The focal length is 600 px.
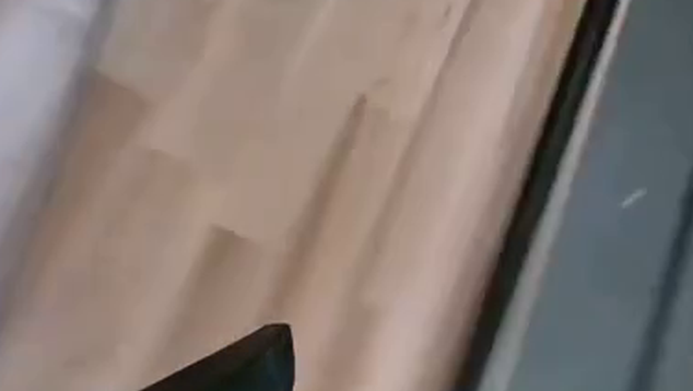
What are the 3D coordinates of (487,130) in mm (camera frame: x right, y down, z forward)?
(103, -48, 430)

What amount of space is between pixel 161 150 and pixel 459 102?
19.9 centimetres

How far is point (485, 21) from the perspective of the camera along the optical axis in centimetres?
43.8

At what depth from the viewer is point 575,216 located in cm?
158.1

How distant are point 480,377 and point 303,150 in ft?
0.63

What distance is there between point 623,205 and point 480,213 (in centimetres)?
144.2

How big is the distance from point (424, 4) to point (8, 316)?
0.992 feet

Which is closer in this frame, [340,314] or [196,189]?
[196,189]

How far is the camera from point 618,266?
1.64 metres

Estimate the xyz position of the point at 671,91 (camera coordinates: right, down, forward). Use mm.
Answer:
(1036, -339, 1794)

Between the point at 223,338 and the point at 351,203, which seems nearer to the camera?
the point at 223,338

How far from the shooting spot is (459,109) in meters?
0.42

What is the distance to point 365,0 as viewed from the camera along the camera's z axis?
0.40 m

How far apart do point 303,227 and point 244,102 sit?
78 millimetres

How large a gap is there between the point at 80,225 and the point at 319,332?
139 millimetres

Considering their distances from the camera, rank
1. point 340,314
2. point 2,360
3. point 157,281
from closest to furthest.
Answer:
point 2,360, point 157,281, point 340,314

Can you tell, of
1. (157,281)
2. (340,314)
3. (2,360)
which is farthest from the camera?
(340,314)

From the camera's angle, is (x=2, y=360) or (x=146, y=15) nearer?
(x=2, y=360)

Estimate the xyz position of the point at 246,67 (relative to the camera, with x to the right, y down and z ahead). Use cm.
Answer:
(-5.4, -7.2, 36.0)

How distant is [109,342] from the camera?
1.040 ft

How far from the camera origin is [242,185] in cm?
35.2

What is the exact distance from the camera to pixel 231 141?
35.2 cm

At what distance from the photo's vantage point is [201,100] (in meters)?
0.35
